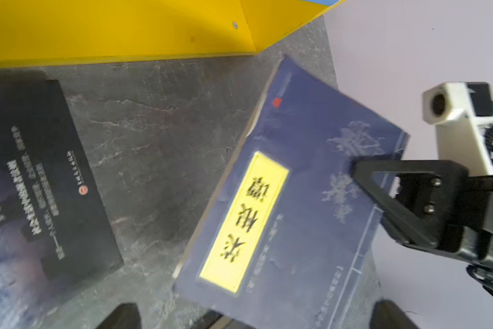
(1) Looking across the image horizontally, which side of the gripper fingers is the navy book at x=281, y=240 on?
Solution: right
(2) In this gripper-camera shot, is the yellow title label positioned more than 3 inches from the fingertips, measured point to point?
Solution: Yes.
